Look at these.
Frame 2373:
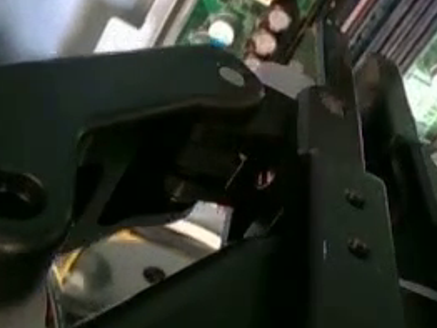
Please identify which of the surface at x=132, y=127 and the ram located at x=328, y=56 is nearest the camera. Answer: the surface at x=132, y=127
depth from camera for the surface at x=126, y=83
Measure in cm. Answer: around 9.6 centimetres
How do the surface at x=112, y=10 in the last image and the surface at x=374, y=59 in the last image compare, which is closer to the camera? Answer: the surface at x=374, y=59 in the last image
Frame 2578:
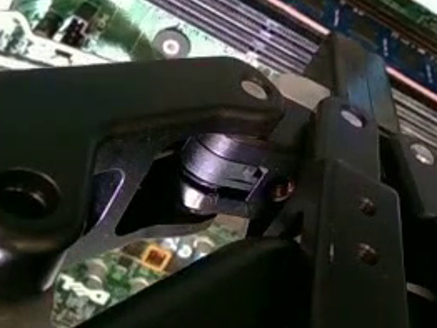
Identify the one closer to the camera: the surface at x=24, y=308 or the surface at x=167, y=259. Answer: the surface at x=24, y=308
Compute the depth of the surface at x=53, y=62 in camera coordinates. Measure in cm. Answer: around 21.0 centimetres
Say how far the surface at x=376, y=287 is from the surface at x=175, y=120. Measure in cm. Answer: around 3.8 centimetres
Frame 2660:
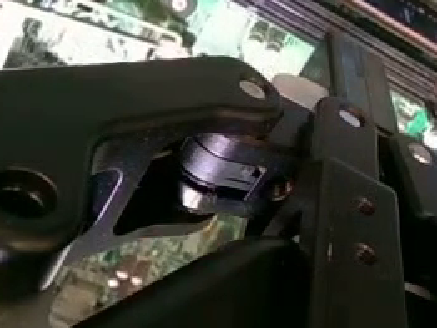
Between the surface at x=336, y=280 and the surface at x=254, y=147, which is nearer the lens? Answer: the surface at x=336, y=280
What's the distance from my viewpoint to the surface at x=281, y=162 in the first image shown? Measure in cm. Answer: around 10.9 centimetres
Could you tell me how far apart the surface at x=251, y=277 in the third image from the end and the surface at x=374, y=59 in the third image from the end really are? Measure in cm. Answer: around 7.8 centimetres
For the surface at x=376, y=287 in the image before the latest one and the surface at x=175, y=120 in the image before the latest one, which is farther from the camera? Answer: the surface at x=175, y=120 in the image before the latest one
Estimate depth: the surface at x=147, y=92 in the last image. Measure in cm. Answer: around 10.0 centimetres
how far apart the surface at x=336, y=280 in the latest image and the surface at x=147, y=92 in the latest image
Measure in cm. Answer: around 4.1 centimetres
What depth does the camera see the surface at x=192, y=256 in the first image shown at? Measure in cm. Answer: around 26.7 centimetres
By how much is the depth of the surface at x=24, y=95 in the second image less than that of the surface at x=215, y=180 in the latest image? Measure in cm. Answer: 2.6 centimetres
